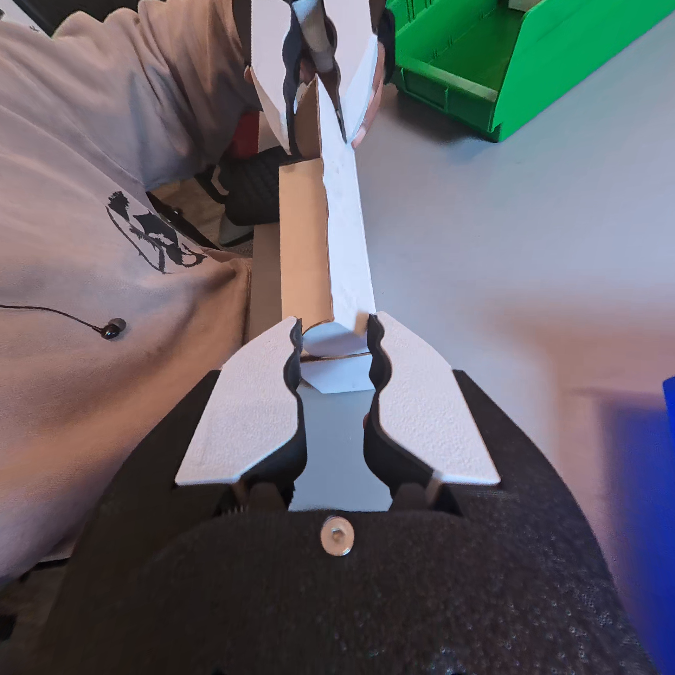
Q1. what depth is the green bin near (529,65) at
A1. Approx. 9.0 in.

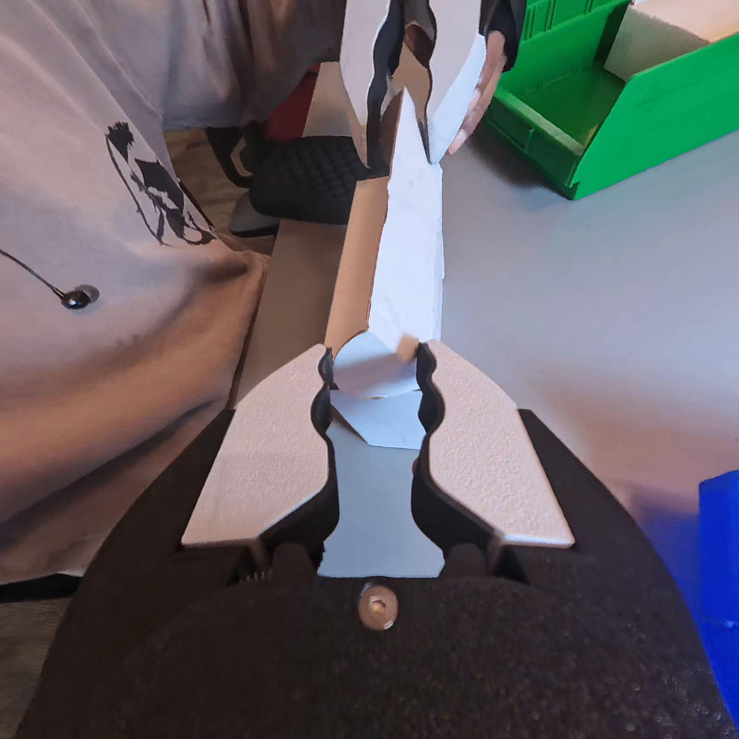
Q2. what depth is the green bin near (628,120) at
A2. Approx. 9.8 in.

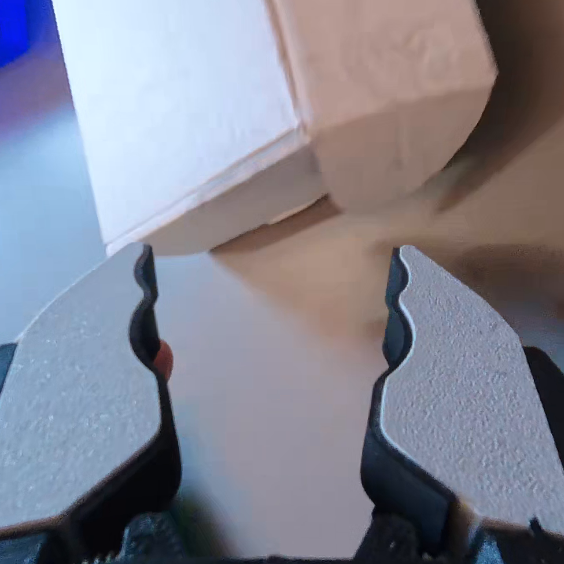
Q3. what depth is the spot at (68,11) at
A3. Approx. 7.6 in.

